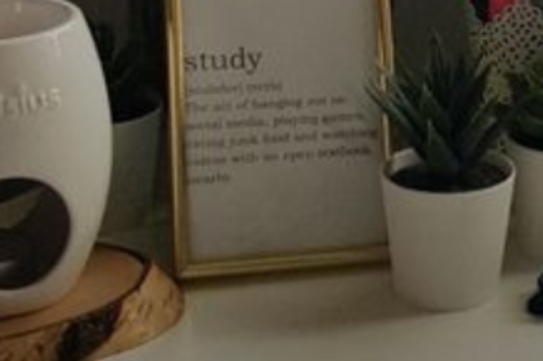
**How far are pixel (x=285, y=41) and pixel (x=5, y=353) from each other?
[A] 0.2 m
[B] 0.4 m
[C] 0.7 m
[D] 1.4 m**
A

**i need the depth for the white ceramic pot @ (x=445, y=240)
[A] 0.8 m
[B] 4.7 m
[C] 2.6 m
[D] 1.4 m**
D

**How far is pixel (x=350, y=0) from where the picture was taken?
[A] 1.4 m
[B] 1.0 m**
A

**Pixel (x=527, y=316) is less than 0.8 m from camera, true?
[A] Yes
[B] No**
B

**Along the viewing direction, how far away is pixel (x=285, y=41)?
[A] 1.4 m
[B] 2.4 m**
A

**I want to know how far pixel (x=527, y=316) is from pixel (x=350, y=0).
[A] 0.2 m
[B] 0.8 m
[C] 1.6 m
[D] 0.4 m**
A

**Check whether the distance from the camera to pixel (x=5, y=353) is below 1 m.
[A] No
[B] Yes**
A

